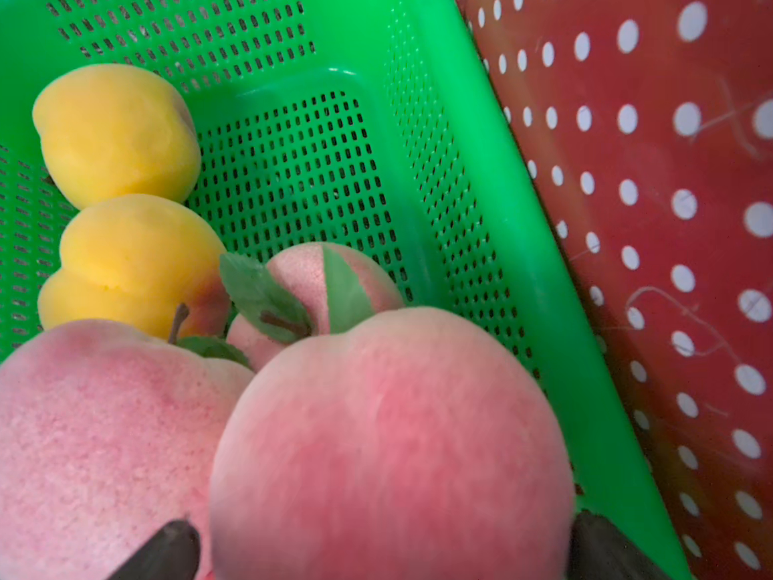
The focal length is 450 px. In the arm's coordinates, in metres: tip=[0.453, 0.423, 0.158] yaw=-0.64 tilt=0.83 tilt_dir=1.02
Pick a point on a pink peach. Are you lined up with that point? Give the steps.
Pink peach: at (385, 443)
Going straight down, the gripper lands at: (387, 540)
Gap right in the image ≈ 0.002 m
Gap up in the image ≈ 0.018 m
Image right, in the arm's axes = (cos(yaw), sin(yaw)) = (cos(-0.64), sin(-0.64)) = (0.802, -0.597)
Image up, in the arm's axes = (-sin(yaw), cos(yaw)) = (0.597, 0.802)
Move = gap right * image right + gap up * image up = 0.002 * (0.802, -0.597) + 0.018 * (0.597, 0.802) = (0.012, 0.013) m
Goal = tip + move = (0.453, 0.423) + (0.012, 0.013) = (0.465, 0.436) m
Length of the move = sqrt(0.012^2 + 0.013^2) = 0.018 m
Lined up (within 0.02 m)? 0.018 < 0.02, so yes
